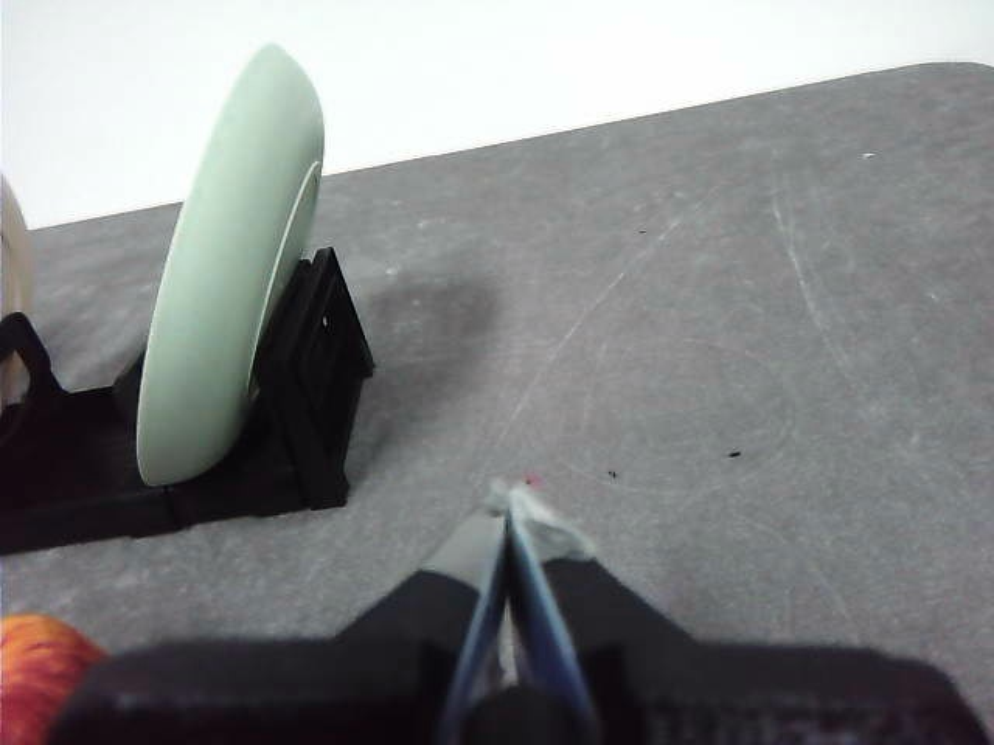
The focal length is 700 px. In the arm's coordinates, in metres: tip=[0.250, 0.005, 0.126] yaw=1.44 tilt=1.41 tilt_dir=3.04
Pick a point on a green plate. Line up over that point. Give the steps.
Green plate: at (227, 264)
Going straight down, the gripper lands: below the image
Error right in the image ≈ -0.092 m
Error up in the image ≈ 0.117 m
Image right, in the arm's axes = (cos(yaw), sin(yaw)) = (cos(1.44), sin(1.44)) = (0.130, 0.991)
Image up, in the arm's axes = (-sin(yaw), cos(yaw)) = (-0.991, 0.130)
Move = error right · image right + error up · image up = -0.092 · (0.130, 0.991) + 0.117 · (-0.991, 0.130) = (-0.128, -0.076) m
New position = tip + move = (0.250, 0.005) + (-0.128, -0.076) = (0.122, -0.071) m
Distance to move = √((-0.128)² + (-0.076)²) = 0.149 m
Lined up to begin with (within 0.02 m)? 0.149 ≥ 0.02, so no
